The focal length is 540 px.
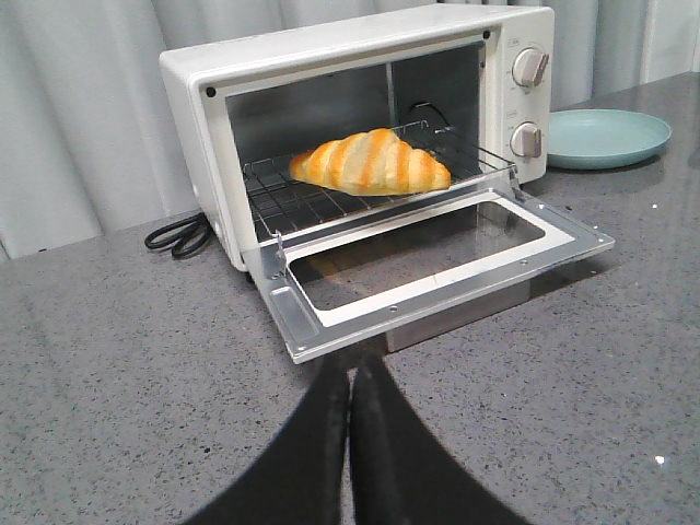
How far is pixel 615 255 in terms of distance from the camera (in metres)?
0.498

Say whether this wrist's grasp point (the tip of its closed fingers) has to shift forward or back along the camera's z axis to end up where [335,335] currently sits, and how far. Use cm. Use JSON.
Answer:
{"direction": "forward", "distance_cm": 26.7}

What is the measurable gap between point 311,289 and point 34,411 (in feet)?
0.768

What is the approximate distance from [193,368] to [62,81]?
14.94 inches

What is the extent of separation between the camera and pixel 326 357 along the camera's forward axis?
16.01 inches

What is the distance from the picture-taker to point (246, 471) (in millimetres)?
71

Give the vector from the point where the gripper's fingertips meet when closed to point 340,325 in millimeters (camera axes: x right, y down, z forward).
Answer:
(-7, 29, 276)

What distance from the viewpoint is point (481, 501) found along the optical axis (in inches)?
2.55

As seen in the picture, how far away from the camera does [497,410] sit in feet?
1.153

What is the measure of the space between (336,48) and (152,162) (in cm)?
31.9

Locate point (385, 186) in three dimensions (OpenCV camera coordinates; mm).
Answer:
(30, -47, 467)

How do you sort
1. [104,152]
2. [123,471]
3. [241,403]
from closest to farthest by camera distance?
[123,471] → [241,403] → [104,152]

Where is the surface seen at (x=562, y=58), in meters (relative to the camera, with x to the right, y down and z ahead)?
(0.357, -0.307, 0.917)

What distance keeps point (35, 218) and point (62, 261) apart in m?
0.066

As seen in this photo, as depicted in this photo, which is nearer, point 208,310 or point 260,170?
point 208,310

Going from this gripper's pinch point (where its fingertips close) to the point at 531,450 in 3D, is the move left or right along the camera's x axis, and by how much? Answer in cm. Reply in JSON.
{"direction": "right", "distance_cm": 10.7}

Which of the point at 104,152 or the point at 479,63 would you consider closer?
the point at 479,63

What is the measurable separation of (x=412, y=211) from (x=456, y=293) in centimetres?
14.0

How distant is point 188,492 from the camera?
0.324 m

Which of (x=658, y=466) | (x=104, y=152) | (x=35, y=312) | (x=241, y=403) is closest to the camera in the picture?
(x=658, y=466)

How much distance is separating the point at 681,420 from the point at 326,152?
33.9cm

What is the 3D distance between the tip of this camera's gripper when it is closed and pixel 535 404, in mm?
275

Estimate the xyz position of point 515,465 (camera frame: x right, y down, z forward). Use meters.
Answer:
(0.096, 0.130, 0.315)

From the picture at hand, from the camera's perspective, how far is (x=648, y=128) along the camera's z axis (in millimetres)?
742

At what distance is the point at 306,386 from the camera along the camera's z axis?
39.1 centimetres

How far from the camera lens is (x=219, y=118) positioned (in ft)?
1.395

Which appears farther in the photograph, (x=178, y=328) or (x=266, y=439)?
(x=178, y=328)
